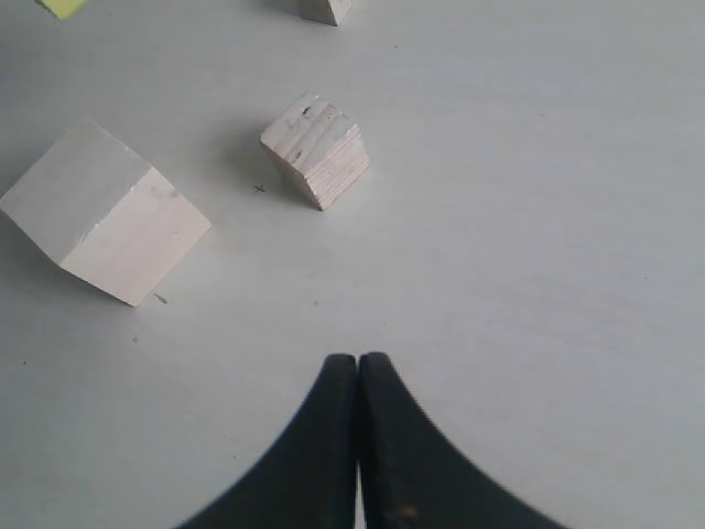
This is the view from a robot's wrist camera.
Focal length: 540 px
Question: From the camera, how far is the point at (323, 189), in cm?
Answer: 36.5 centimetres

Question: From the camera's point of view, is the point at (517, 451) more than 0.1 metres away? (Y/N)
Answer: Y

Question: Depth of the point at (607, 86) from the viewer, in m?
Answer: 0.376 metres

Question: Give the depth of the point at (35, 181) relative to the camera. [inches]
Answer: 13.9 inches

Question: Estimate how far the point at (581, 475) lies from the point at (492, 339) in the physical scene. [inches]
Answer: 3.2 inches

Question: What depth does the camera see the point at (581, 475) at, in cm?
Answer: 28.4 centimetres

